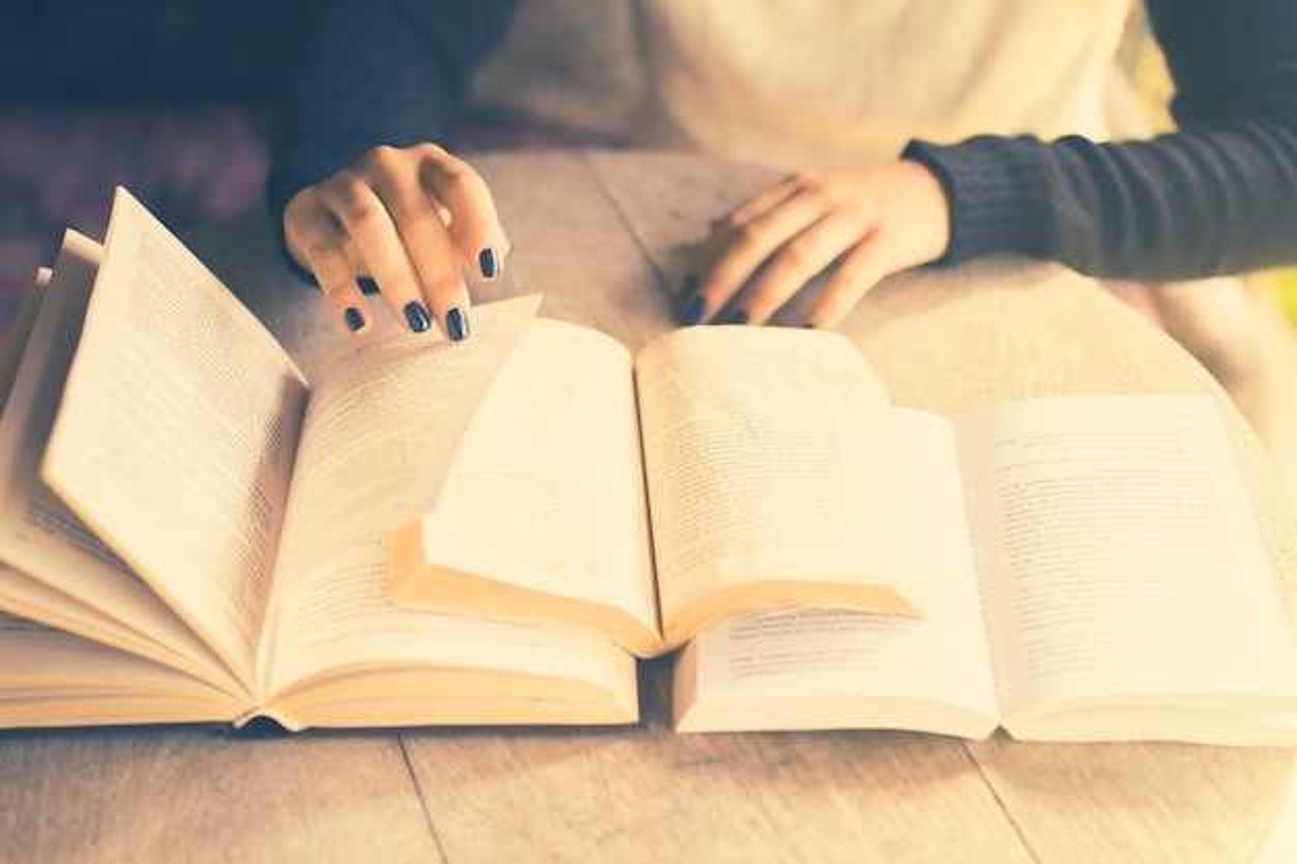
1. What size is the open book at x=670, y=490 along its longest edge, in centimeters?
The longest side of the open book at x=670, y=490 is approximately 20.9 cm.
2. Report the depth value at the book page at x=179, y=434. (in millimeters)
The book page at x=179, y=434 is at a depth of 658 mm.
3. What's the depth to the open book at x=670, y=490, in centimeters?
Measured from the camera, the open book at x=670, y=490 is 70.4 cm away.
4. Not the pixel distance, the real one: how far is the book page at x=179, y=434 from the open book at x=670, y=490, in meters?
distance from the book page at x=179, y=434 to the open book at x=670, y=490 is roughly 0.204 m
